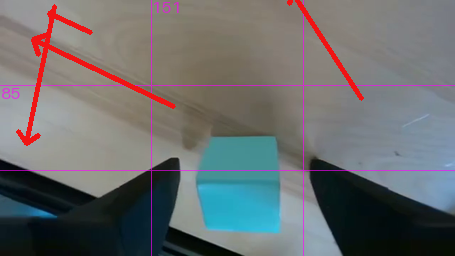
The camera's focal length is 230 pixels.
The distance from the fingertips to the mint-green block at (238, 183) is 1 inch.
